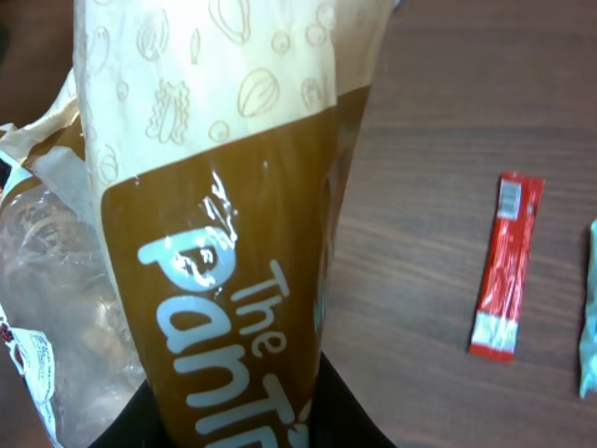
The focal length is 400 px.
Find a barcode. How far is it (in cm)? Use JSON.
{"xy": [510, 187], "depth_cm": 34.6}
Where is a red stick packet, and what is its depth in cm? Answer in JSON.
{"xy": [494, 336], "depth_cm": 31.7}
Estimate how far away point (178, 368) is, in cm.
6.1
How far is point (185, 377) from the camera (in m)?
0.062
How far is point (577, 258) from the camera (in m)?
0.322
